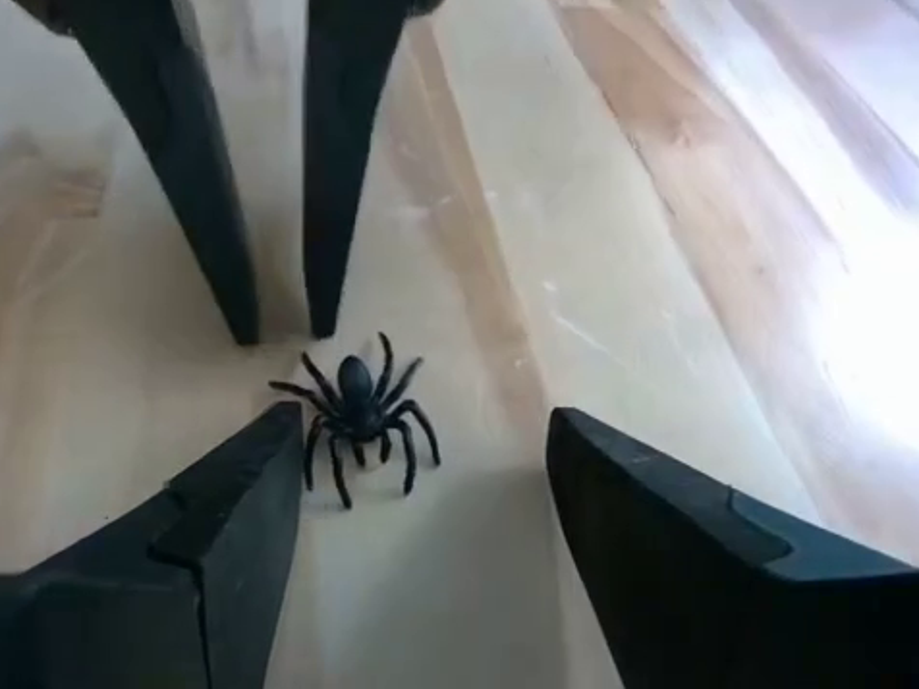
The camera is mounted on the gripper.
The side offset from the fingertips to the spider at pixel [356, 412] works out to 0.6 inches to the left.
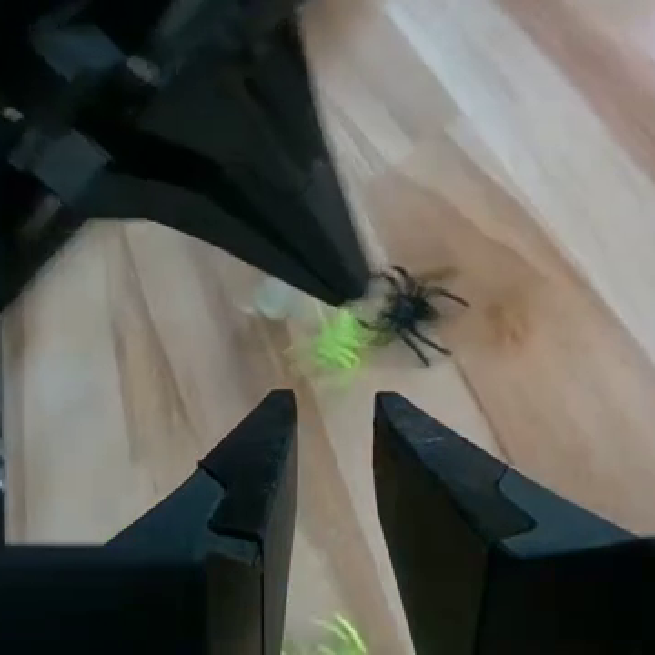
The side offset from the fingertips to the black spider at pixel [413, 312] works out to 1.0 inches to the right.
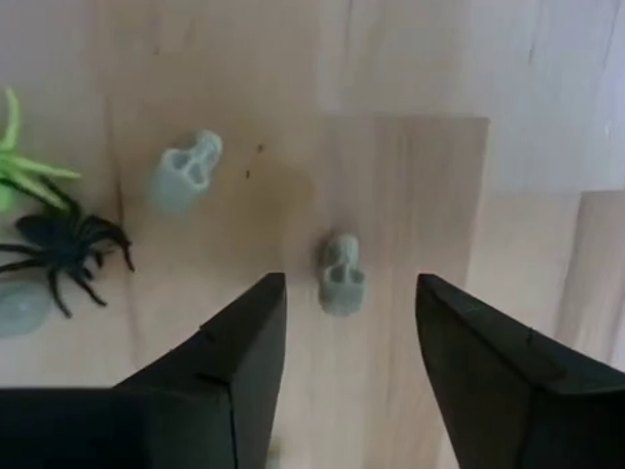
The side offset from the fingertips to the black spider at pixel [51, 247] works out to 2.8 inches to the left.
